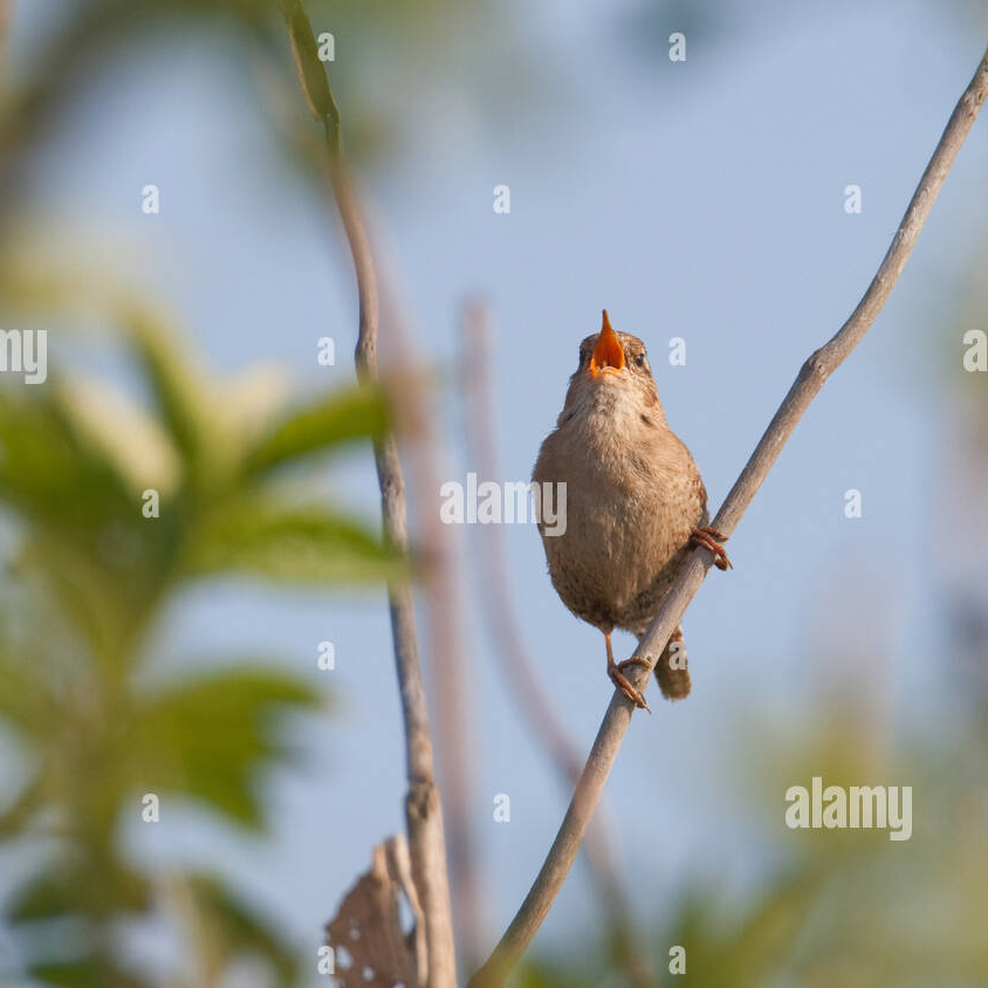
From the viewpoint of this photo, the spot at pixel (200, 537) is 51.4 centimetres away.
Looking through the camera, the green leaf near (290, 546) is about 51.4 centimetres away.
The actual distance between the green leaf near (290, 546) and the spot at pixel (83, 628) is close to 4.8 centimetres.
